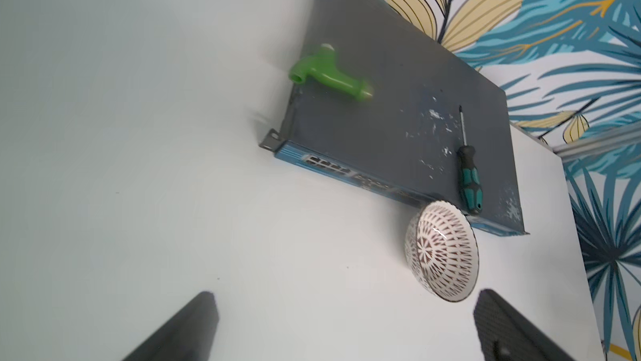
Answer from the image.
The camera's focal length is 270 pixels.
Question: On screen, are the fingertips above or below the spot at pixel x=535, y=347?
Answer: In the picture, the fingertips are above the spot at pixel x=535, y=347.

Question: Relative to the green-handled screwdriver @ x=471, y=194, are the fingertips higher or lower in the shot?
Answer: In the shot, the fingertips appear lower than the green-handled screwdriver @ x=471, y=194.

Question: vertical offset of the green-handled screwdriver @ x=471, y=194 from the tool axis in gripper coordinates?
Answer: You'd move 140 mm down.

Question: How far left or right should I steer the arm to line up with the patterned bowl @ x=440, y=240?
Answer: Maybe 139 mm right.

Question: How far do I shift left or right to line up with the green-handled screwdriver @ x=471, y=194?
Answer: Looks like 183 mm right.

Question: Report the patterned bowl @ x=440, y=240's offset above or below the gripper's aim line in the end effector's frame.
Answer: Move 200 mm down.

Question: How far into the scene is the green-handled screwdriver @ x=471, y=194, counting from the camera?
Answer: Maybe 385 mm.

